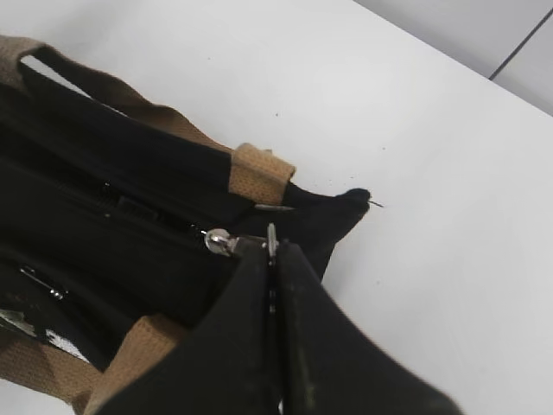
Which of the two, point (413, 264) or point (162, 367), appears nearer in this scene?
point (162, 367)

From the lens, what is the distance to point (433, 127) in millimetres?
391

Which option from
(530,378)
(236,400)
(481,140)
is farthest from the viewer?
(481,140)

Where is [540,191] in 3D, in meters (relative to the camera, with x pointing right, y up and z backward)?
(0.224, 0.000, -0.366)

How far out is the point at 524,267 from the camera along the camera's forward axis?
1.133 feet

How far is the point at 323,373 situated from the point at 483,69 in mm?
448

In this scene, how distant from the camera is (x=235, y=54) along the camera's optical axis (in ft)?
1.39

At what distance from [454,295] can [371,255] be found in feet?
0.23

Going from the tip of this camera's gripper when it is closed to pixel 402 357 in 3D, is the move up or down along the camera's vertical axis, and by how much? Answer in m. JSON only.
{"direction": "down", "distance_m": 0.100}

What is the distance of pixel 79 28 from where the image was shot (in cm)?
42.3

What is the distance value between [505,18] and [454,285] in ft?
0.80

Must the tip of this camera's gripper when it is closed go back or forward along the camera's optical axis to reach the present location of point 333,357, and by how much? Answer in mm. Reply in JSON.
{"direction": "back", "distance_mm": 52}

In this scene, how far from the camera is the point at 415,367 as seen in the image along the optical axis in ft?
1.05

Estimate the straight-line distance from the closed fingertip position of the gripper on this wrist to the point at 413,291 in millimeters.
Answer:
248

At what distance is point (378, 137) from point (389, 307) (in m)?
0.15

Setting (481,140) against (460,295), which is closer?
(460,295)

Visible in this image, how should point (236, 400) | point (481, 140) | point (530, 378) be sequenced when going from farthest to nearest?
1. point (481, 140)
2. point (530, 378)
3. point (236, 400)

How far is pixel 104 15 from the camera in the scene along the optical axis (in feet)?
1.42

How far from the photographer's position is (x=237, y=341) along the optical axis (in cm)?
7.3

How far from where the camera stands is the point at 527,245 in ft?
1.15

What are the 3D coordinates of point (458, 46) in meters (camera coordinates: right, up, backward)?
(0.182, 0.147, -0.434)

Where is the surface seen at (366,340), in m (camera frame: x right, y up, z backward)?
(0.015, -0.026, -0.075)

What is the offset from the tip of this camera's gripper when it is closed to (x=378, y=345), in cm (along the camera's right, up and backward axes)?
(7.8, -9.2, -20.5)

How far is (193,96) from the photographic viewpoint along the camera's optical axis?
40.2 cm

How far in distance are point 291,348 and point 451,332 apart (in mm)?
300

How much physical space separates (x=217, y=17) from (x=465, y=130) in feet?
0.88

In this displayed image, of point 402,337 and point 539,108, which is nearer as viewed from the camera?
point 402,337
